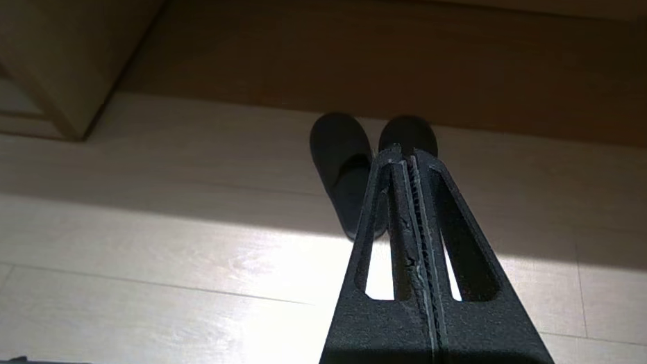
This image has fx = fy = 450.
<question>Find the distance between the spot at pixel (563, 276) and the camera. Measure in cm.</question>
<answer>around 70 cm</answer>
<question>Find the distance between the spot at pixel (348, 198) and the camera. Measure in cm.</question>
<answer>around 78 cm</answer>
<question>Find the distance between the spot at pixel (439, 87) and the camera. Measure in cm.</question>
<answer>around 93 cm</answer>
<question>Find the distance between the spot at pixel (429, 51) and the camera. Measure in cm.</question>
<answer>around 98 cm</answer>
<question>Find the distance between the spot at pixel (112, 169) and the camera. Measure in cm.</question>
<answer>around 88 cm</answer>
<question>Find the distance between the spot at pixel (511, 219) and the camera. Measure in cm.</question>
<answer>around 76 cm</answer>
